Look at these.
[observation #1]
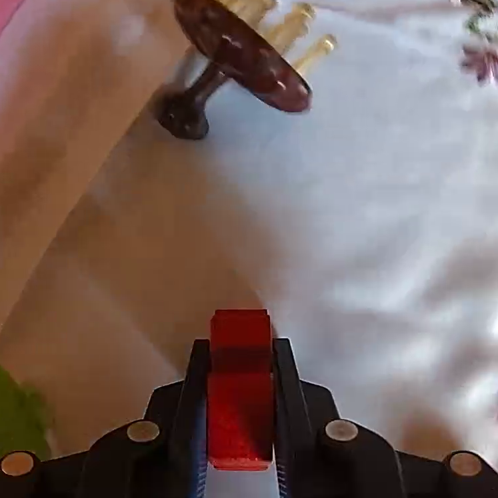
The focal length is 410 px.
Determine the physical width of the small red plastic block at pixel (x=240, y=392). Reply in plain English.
That'd be about 1.7 cm.
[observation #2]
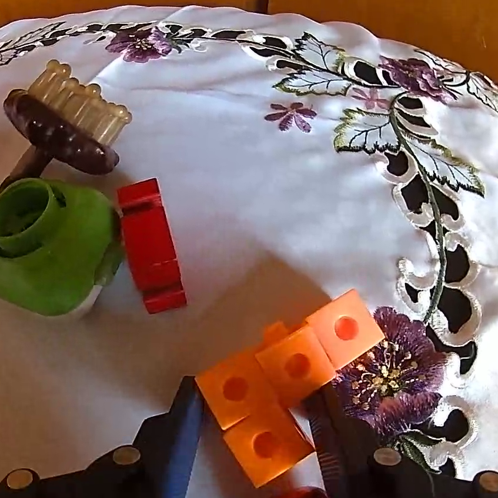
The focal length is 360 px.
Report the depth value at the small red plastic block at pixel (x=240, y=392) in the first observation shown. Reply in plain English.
Roughly 9.6 cm.
